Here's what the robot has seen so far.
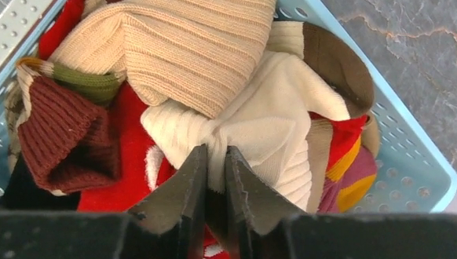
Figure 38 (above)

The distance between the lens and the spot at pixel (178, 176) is 4 in.
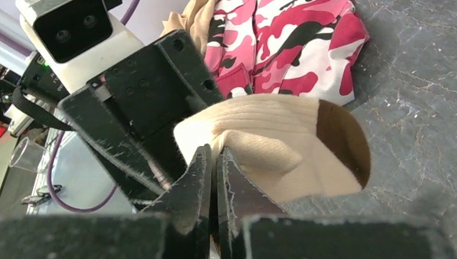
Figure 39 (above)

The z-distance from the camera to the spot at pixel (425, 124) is 13 in.
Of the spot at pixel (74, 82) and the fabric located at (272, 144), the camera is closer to the fabric located at (272, 144).
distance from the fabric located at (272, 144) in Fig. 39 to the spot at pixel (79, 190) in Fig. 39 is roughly 28 in
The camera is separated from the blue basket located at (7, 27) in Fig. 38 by 5 in.
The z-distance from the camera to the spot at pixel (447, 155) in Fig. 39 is 12 in.
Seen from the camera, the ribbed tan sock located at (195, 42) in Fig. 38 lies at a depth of 6 in.
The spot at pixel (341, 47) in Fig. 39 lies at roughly 15 in from the camera.
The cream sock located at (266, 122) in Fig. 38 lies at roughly 6 in from the camera.
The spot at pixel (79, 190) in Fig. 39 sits 30 in from the camera.
